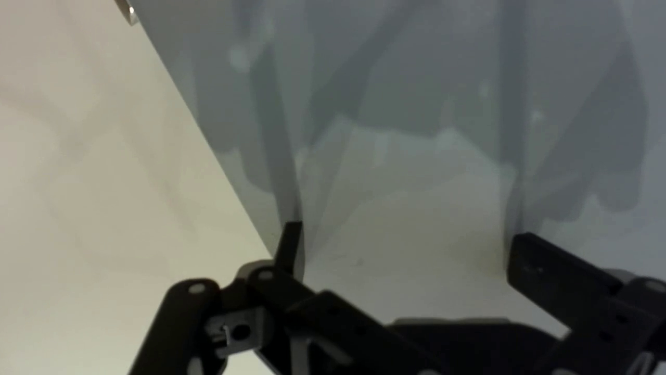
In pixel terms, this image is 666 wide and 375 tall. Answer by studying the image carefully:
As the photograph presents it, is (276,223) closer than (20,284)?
Yes

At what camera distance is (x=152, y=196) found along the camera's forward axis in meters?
0.660

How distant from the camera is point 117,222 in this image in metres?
0.719

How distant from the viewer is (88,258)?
2.601ft

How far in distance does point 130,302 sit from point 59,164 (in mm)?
306

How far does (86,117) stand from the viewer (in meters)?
0.671

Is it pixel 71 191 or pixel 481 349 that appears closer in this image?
pixel 481 349

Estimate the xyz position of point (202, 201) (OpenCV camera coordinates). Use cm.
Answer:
(-21.6, 2.0, 61.8)

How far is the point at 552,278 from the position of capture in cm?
13.0

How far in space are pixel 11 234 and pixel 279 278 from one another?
3.535ft

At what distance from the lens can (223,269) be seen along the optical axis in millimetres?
646

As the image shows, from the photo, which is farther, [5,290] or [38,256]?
[5,290]

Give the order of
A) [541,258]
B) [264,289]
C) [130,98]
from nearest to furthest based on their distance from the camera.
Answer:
1. [264,289]
2. [541,258]
3. [130,98]

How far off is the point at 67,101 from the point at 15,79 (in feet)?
0.473

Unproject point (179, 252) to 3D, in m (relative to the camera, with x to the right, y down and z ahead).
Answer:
(-0.277, 0.112, 0.676)

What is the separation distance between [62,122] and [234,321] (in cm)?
77.4

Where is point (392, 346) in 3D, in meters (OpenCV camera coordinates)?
(0.011, 0.032, 0.077)

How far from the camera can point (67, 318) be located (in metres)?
0.896

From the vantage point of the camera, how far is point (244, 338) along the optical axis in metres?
0.115

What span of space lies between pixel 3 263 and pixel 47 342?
226mm

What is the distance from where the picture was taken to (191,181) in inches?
24.18

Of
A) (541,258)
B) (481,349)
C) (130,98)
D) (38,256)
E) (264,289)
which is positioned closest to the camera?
(481,349)

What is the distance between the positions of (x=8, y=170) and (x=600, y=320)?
1063 millimetres
